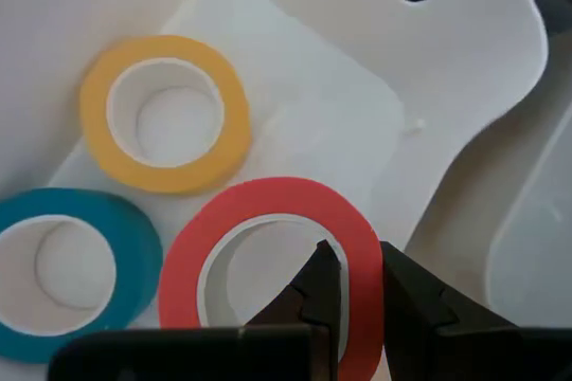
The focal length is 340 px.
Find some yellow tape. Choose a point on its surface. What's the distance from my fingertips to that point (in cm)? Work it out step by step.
Where the fingertips would meet: at (354, 253), depth ≈ 11.0 cm
Yellow tape: at (208, 170), depth ≈ 12.8 cm
Forward = object depth - fingertip depth = 12.8 - 11.0 = 1.8 cm
Right of the fingertips ≈ -5.3 cm
Down from the fingertips ≈ -2.8 cm
Distance = √(forward² + right² + down²) = √(1.8² + (-5.3)² + (-2.8)²) = 6.3 cm
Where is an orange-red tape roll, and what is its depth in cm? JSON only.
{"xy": [275, 195], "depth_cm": 9.1}
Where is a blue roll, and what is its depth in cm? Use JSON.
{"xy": [100, 207], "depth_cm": 12.0}
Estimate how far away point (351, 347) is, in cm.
8.5
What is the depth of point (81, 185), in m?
0.138
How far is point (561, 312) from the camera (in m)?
0.188
